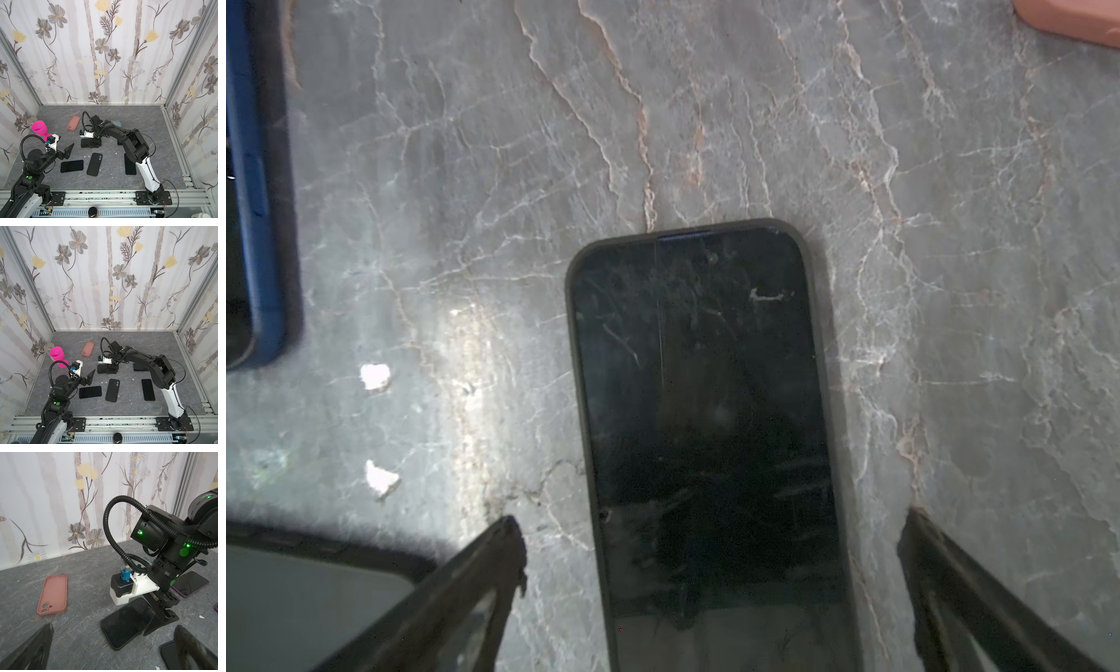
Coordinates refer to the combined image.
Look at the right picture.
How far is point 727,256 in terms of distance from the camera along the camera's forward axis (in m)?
0.112

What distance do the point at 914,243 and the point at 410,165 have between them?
168 mm

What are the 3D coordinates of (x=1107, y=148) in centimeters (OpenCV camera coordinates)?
(15.2, -6.1, 11.6)

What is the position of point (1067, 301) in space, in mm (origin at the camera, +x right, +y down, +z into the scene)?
(134, -11, 116)

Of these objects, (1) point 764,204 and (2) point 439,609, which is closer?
(2) point 439,609

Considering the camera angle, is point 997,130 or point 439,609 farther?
point 997,130

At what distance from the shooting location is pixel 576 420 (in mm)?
127

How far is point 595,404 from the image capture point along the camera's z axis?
0.115 m

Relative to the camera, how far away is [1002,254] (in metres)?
0.118

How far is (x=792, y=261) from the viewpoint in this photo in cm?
11.0

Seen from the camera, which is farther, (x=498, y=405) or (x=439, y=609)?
(x=498, y=405)

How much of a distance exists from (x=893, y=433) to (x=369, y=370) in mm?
169

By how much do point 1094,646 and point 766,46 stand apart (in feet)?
0.709

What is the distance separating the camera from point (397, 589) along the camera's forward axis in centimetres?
12.4

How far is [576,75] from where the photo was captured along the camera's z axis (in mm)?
127

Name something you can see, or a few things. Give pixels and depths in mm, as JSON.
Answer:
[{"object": "black phone", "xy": [703, 407], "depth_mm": 114}]

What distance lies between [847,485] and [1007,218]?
0.100 m

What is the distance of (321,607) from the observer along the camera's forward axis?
0.126 m
